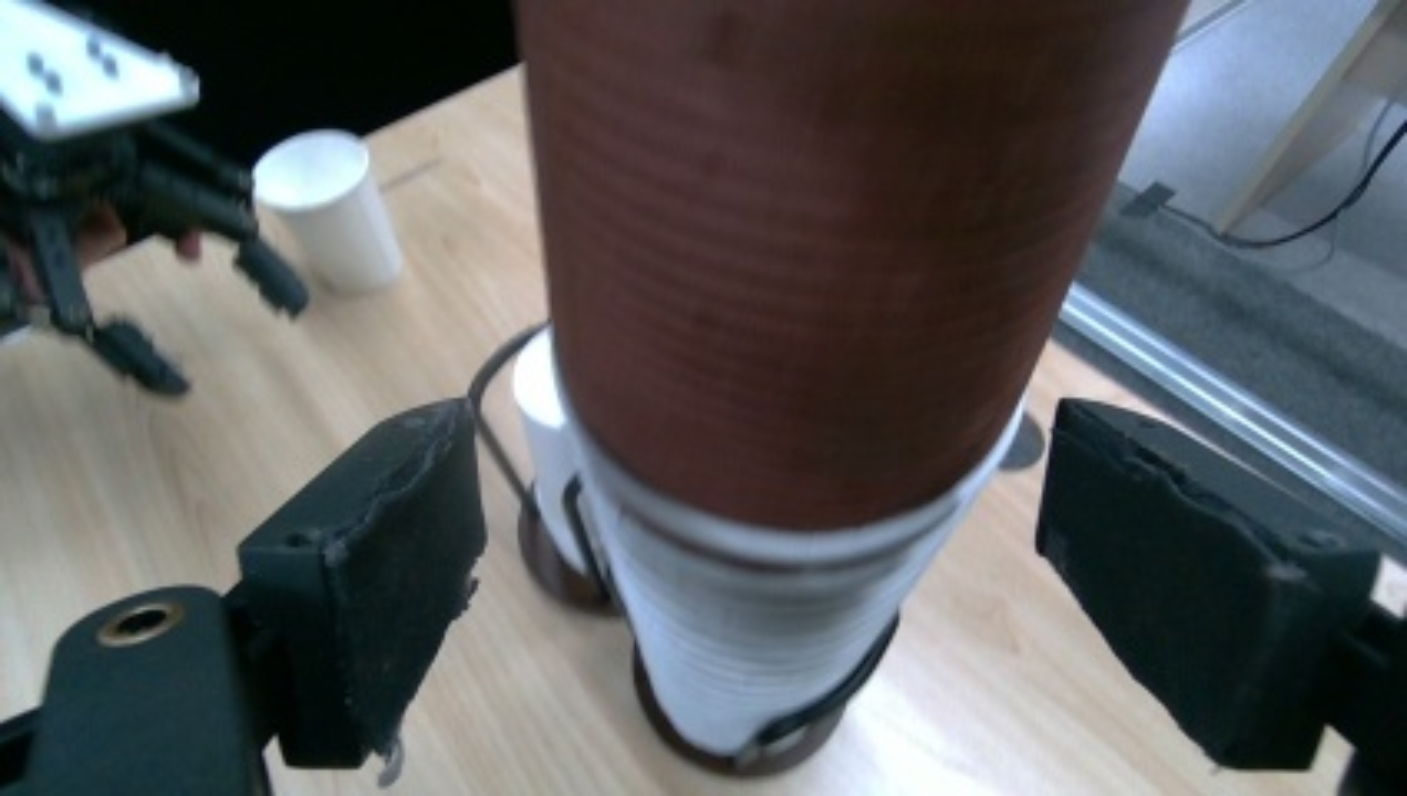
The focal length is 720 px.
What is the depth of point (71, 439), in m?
0.457
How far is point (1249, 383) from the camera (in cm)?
123.3
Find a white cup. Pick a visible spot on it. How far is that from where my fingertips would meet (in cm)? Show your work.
Where the fingertips would meet: at (758, 439), depth ≈ 11.2 cm
White cup: at (313, 184), depth ≈ 49.4 cm
Ahead = object depth − fingertip depth = 49.4 − 11.2 = 38.2 cm
Right of the fingertips ≈ -27.6 cm
Down from the fingertips ≈ -15.4 cm
Straight-line distance = √(ahead² + right² + down²) = √(38.2² + (-27.6)² + (-15.4)²) = 49.6 cm
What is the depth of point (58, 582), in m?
0.402
